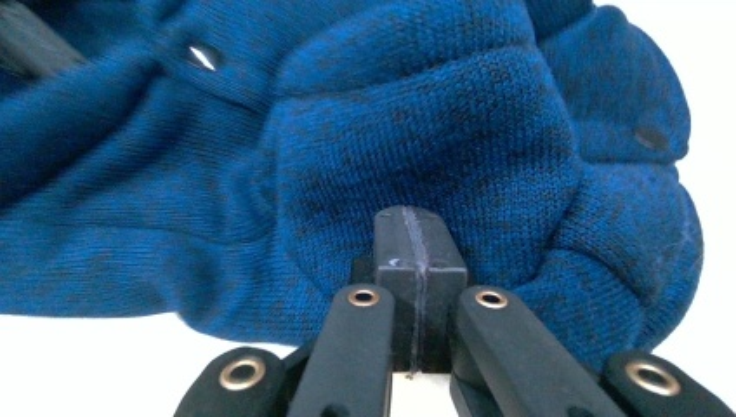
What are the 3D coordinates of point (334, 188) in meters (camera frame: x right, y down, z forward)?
(-0.009, -0.005, 0.102)

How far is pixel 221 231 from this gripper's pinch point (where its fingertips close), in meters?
0.068

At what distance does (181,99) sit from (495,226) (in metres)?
0.139

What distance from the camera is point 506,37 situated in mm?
89

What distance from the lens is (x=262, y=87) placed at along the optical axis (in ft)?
0.507

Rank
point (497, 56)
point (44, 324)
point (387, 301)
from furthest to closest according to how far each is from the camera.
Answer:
point (44, 324) → point (497, 56) → point (387, 301)

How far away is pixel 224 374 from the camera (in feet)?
0.185

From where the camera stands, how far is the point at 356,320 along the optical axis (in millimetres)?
65

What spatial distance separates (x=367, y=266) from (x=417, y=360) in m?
0.025

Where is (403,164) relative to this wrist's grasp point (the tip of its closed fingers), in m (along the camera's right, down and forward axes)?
(0.002, -0.020, 0.003)

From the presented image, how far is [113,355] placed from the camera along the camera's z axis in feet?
0.418

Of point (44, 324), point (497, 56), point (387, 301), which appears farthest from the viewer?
point (44, 324)

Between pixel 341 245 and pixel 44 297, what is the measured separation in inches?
3.76

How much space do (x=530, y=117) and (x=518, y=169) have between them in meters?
0.026

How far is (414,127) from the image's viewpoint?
0.113 m

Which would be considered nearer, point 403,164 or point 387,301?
point 387,301

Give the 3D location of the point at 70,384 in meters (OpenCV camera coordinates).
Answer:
(-0.098, 0.058, 0.123)

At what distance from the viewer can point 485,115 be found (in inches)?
4.36

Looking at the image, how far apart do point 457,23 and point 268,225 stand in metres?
0.091

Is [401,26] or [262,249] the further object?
[262,249]

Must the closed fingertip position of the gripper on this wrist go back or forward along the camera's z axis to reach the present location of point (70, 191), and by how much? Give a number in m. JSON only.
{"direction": "forward", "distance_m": 0.034}

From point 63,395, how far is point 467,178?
146 millimetres

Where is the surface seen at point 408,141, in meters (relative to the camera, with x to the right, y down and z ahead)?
(0.013, -0.020, 0.115)

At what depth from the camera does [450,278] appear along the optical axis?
0.249 feet

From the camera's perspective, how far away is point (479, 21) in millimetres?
97

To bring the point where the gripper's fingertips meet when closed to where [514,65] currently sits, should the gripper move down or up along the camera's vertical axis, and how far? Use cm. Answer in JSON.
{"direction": "up", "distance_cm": 4.2}

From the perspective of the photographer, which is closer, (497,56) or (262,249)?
(497,56)
